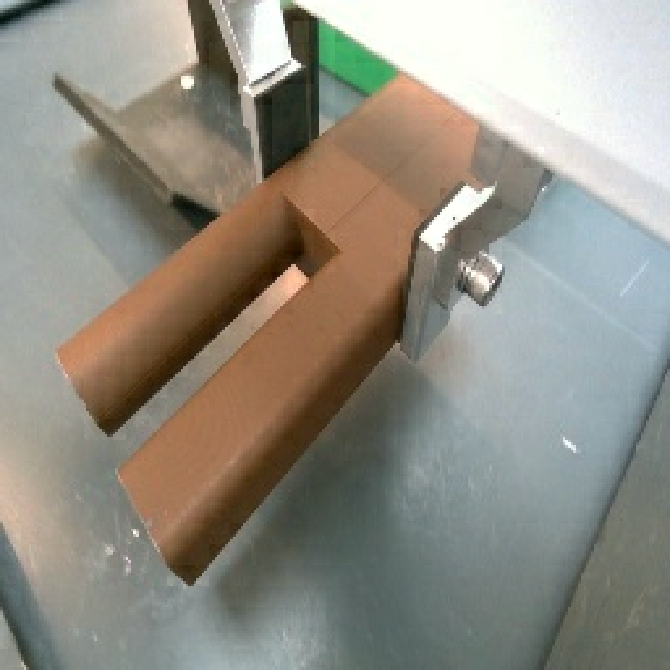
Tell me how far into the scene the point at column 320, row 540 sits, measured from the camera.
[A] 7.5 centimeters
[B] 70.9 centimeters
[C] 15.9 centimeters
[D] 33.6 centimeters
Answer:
C
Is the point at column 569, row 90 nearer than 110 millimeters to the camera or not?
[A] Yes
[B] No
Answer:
A
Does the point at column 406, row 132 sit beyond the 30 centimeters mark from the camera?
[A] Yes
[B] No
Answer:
B
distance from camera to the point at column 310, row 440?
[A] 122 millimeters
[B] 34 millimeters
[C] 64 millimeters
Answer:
A
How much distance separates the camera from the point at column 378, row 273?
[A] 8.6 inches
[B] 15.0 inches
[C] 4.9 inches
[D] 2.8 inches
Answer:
C
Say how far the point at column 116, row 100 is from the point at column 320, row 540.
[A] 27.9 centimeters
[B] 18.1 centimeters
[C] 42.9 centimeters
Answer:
A
